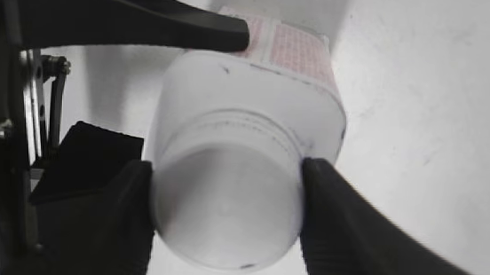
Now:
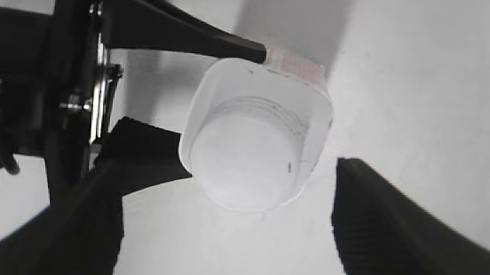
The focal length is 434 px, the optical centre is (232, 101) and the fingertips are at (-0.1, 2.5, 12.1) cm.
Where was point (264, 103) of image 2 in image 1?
[247, 117]
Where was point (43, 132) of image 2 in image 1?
out of view
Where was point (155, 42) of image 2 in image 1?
[92, 35]
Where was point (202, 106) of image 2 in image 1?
[162, 126]
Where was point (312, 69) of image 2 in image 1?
[313, 50]
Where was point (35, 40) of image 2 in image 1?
out of view
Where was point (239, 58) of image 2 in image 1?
[210, 51]
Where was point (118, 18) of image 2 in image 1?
[28, 9]
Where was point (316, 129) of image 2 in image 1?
[323, 145]
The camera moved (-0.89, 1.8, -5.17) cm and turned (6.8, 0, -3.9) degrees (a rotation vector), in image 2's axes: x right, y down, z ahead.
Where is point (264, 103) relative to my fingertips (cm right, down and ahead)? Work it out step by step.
In image 1: (247, 117)
Lens distortion: small
Without the rotation = (247, 117) rotated by (-6.8, 0, 3.9) degrees = (244, 170)
Disparity in y = 170 − 103 = 67 px
Pixels from centre = 170 − 101 = 69 px
Depth = (focal length × move down − pixels from centre × move ahead) / disparity = (434 × 1.8 − 69 × (-5.17)) / 67 = (781.2 − (-356.73)) / 67 = 1137.93 / 67 = 17.0 cm
Right of the camera = (x − centre x) × depth / focal length = (264 − 232) × 17.0 / 434 = 1.3 cm
Down from the camera = (y − centre y) × depth / focal length = (103 − 101) × 17.0 / 434 = 0.1 cm
Offset = (right, down, depth) − fingertips = (1.3, 0.1, 17.0) − (-0.1, 2.5, 12.1) = (1.4, -2.4, 4.9) cm
If I closed now, would that point be between the fingertips? no
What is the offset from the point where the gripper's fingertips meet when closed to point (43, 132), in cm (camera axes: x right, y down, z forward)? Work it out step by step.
In image 1: out of view, so can't triangulate
Estimated depth ≈ 17.6 cm
Right of the camera = (x − centre x) × depth / focal length = (43 − 232) × 17.6 / 434 = -7.7 cm
Down from the camera = (y − centre y) × depth / focal length = (132 − 101) × 17.6 / 434 = 1.3 cm
Offset = (right, down, depth) − fingertips = (-7.7, 1.3, 17.6) − (-0.1, 2.5, 12.1) = (-7.6, -1.2, 5.5) cm
If I closed now, would that point be between the fingertips? no
